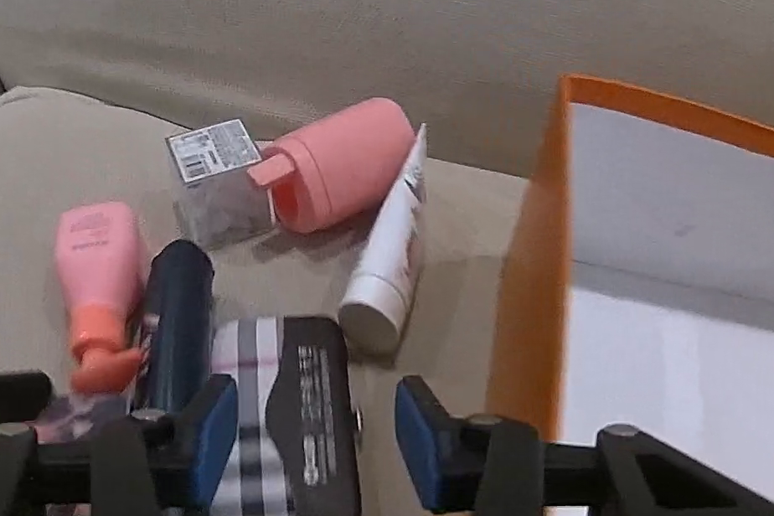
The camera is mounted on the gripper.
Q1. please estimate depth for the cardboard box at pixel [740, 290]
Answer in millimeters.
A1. 283 mm.

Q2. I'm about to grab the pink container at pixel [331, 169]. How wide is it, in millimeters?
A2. 49 mm.

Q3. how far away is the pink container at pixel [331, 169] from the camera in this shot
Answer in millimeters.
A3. 296 mm.

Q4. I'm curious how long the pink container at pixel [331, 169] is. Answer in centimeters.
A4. 7.8 cm.

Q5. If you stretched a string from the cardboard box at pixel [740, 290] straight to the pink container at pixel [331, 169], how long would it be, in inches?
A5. 8.9 in.

